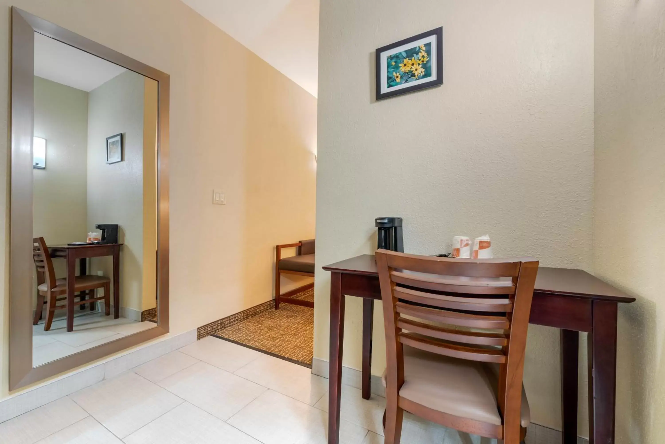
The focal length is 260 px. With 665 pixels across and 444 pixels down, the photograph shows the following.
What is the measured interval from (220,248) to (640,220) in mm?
2561

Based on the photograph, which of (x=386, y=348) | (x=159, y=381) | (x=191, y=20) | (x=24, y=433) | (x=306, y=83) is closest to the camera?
(x=386, y=348)

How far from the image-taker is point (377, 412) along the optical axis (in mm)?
1387

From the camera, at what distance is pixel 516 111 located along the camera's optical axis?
1.23 metres

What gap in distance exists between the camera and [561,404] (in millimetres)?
1150

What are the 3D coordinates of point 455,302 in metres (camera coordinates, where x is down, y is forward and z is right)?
(0.23, 0.75, 0.35)

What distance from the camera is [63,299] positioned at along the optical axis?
154cm

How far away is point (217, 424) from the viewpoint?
129 cm

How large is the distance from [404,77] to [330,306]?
131 cm

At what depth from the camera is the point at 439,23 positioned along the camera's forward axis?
1.40m

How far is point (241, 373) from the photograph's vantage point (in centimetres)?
172

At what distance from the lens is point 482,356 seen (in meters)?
0.77

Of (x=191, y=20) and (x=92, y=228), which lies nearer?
(x=92, y=228)

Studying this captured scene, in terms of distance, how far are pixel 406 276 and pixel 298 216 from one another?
280 centimetres

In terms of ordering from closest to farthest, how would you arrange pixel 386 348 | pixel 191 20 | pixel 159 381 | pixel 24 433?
pixel 386 348
pixel 24 433
pixel 159 381
pixel 191 20

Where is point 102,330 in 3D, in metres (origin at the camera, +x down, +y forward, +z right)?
(0.70, 1.69, -1.48)

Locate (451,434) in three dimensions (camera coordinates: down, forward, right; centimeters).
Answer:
(101, 124, 56)

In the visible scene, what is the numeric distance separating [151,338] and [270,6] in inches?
106

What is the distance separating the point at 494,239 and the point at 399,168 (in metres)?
0.61

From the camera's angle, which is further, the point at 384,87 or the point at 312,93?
the point at 312,93

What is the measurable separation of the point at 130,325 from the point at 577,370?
251cm

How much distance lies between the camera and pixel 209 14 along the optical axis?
216cm

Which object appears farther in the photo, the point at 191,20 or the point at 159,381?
the point at 191,20
